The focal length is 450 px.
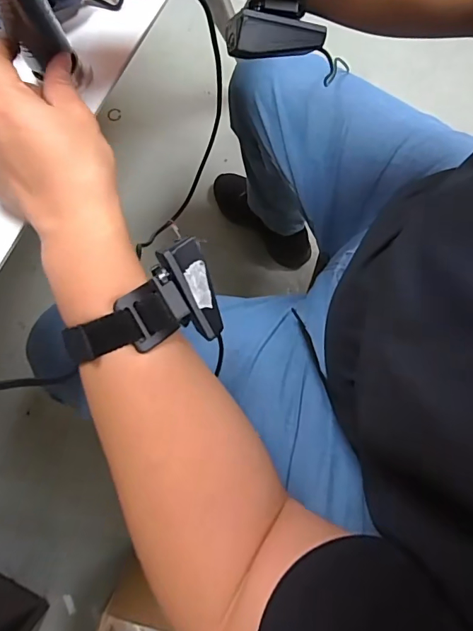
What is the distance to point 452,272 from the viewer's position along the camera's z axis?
11.76 inches

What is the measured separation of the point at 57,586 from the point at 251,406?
732 millimetres

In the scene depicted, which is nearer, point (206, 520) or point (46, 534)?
point (206, 520)

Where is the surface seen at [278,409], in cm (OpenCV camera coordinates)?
(3.9, 7.9, 46.4)

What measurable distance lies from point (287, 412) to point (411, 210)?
0.22 metres

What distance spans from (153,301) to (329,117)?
37.1cm

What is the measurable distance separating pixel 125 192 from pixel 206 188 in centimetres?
19.9

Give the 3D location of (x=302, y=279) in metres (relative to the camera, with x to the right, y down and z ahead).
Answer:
(0.153, -0.096, 1.046)

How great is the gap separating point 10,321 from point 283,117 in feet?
2.44

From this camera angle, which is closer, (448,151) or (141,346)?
(141,346)

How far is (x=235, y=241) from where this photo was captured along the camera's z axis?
1.05 meters

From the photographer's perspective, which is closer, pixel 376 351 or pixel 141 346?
pixel 141 346

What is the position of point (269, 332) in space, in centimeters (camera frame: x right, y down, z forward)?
(3.5, 1.0, 49.6)

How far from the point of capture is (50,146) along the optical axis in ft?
0.83

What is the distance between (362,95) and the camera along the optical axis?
512 mm

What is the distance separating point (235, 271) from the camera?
1.04 meters

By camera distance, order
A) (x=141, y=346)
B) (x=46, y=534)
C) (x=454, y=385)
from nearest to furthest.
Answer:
(x=454, y=385) < (x=141, y=346) < (x=46, y=534)

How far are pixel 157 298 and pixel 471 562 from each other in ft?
0.63

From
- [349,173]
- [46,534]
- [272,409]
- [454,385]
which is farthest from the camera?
[46,534]

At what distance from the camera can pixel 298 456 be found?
45.2 cm

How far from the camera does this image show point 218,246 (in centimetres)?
104.2

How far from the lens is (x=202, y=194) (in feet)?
3.48

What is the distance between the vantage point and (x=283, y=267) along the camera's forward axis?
1.05m
